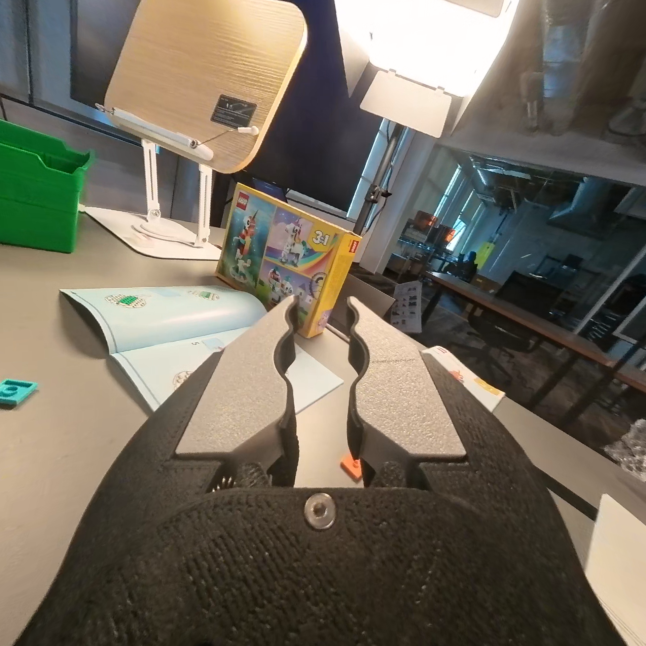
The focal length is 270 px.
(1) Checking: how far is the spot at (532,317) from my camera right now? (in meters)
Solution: 2.06
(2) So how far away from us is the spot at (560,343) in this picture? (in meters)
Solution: 1.66
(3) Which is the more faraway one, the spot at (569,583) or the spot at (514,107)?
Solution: spot at (514,107)
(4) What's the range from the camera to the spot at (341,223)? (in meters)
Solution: 4.54
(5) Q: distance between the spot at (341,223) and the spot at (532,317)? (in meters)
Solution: 3.24
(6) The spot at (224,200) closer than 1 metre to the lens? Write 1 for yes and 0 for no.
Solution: 0
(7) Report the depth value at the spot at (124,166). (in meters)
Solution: 2.24
